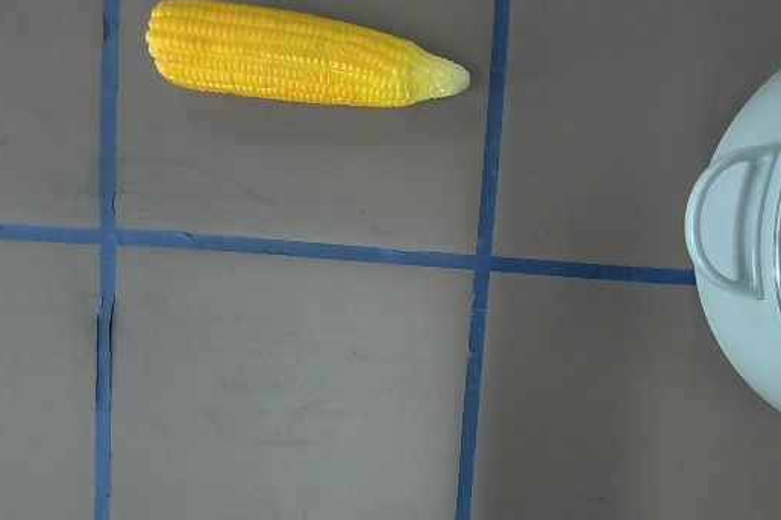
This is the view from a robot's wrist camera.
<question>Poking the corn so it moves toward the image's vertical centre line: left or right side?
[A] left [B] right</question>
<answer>[A]</answer>
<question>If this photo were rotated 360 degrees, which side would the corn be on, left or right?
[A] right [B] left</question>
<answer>[B]</answer>
